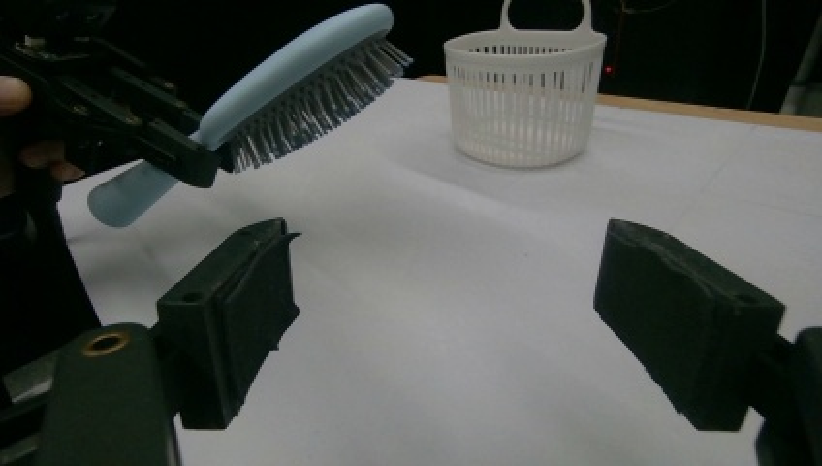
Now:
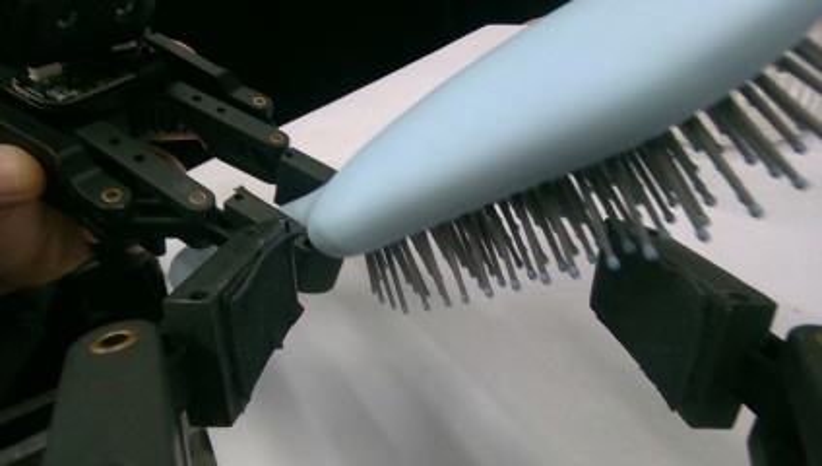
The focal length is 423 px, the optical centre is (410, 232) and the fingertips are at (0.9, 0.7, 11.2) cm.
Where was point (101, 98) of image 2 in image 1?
[69, 63]
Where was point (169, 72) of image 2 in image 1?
[110, 59]
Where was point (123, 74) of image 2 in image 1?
[81, 53]
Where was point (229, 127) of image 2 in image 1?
[149, 94]
